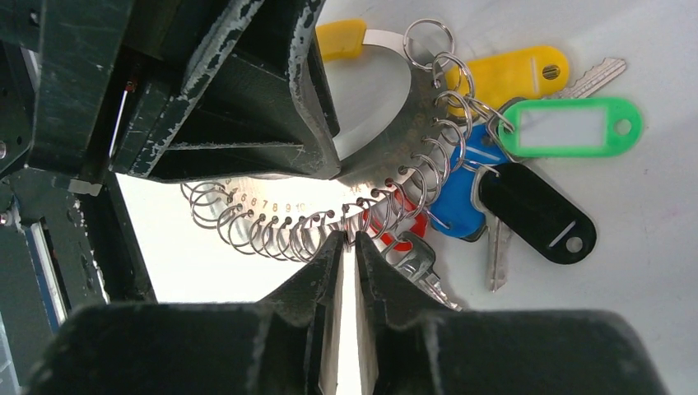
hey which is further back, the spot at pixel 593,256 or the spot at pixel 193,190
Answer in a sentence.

Of the spot at pixel 593,256 and the spot at pixel 193,190, the more distant from the viewpoint is the spot at pixel 193,190.

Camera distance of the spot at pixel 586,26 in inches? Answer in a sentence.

The distance from the camera to the spot at pixel 586,26 is 5.3 inches.

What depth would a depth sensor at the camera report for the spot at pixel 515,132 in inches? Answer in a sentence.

The estimated depth of the spot at pixel 515,132 from the camera is 5.4 inches.

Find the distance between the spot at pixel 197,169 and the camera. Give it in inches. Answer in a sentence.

From where the picture was taken, the spot at pixel 197,169 is about 4.9 inches away.

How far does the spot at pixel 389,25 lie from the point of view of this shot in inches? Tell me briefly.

The spot at pixel 389,25 sits 6.4 inches from the camera.

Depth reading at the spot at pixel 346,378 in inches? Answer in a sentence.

Looking through the camera, the spot at pixel 346,378 is about 6.8 inches away.

